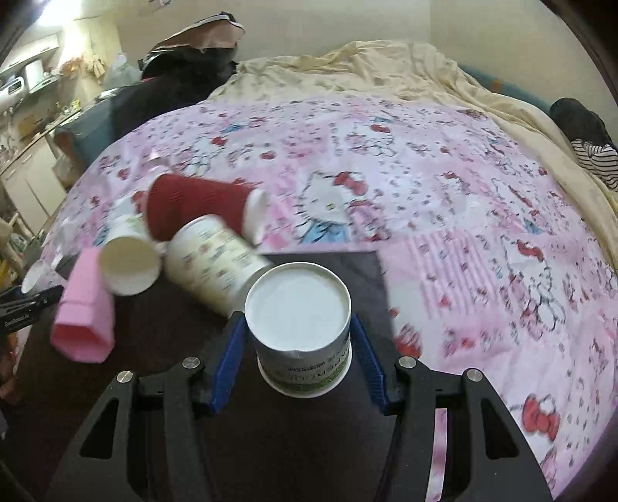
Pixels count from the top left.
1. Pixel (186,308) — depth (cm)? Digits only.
20.3
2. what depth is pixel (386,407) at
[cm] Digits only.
6.2
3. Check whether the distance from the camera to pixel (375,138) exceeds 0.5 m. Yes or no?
no
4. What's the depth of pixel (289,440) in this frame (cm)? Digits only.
12.9
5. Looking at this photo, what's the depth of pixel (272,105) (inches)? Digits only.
24.8
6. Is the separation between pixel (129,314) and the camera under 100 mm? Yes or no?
no
